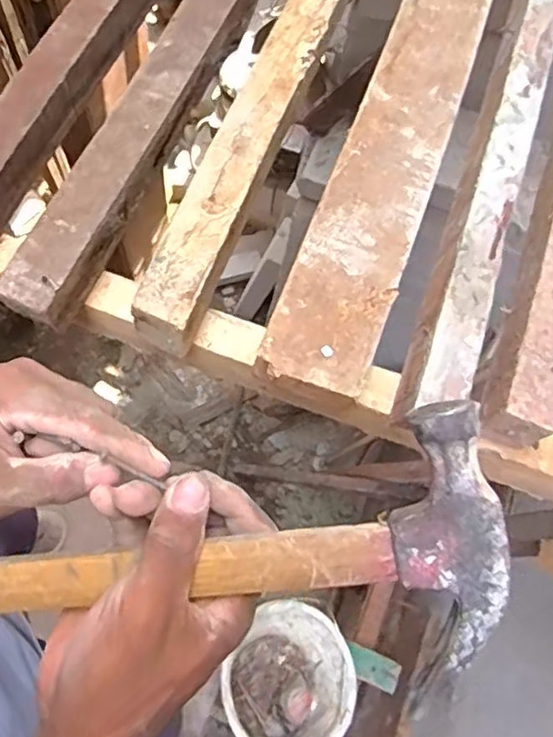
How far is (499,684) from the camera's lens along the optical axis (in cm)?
108.3

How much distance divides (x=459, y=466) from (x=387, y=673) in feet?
4.004

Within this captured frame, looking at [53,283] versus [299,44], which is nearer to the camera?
[53,283]

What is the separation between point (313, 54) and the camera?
1.674ft

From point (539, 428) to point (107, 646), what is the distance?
0.297m

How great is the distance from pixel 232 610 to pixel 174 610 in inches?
1.28

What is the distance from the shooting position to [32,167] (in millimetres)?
482

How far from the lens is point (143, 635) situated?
0.289 metres

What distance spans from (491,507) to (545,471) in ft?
0.708

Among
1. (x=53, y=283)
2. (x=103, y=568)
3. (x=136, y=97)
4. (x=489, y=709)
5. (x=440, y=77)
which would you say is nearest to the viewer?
(x=103, y=568)

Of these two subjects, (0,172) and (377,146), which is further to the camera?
(377,146)

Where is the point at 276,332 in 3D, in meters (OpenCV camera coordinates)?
(-0.001, -0.027, 0.436)

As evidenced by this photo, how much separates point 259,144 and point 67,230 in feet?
0.521

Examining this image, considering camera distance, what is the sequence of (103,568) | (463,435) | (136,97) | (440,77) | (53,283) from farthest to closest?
(440,77) > (136,97) > (53,283) > (103,568) > (463,435)

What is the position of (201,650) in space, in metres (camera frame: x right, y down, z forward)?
(-0.036, 0.126, 0.303)

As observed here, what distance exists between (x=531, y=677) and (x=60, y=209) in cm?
94.7

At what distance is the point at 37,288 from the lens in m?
0.403

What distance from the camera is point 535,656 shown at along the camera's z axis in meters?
1.007

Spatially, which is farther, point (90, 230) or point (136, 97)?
point (136, 97)

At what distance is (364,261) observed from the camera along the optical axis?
18.15 inches

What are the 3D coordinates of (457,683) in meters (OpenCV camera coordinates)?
(0.304, 0.530, 1.197)

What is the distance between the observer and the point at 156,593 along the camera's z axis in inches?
11.51

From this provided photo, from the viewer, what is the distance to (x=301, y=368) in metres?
0.429
